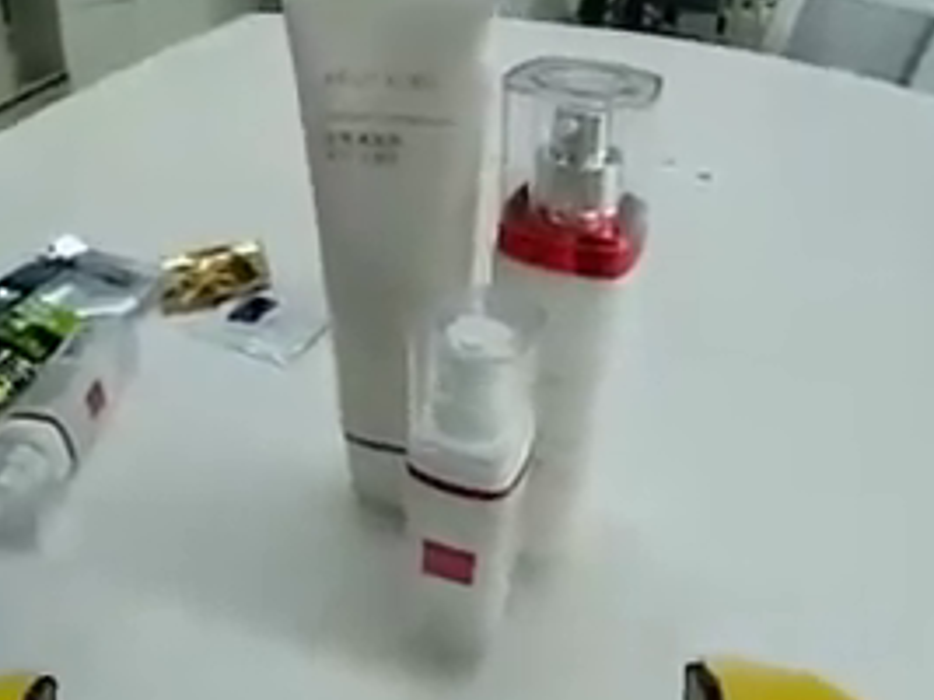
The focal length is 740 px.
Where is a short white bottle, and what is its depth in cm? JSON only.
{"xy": [470, 442], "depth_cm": 17.4}
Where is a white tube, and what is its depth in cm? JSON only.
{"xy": [393, 82], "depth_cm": 19.2}
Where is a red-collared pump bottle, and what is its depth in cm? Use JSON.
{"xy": [571, 222], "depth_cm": 18.7}
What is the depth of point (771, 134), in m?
0.630
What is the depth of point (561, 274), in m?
0.189
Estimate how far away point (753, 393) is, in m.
0.328
